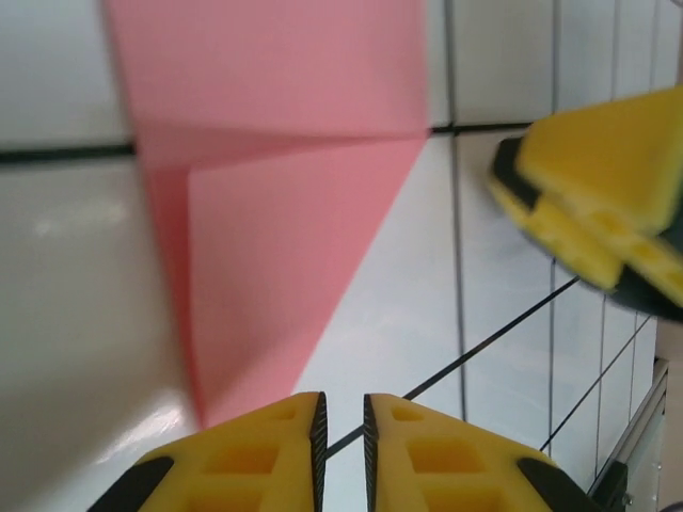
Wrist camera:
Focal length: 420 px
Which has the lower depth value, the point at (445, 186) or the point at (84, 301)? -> The point at (84, 301) sits closer.
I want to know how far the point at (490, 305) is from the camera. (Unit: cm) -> Around 20.3 cm.
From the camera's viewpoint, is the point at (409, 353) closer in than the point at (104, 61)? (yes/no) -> no
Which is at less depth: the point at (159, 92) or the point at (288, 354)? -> The point at (159, 92) is nearer the lens.
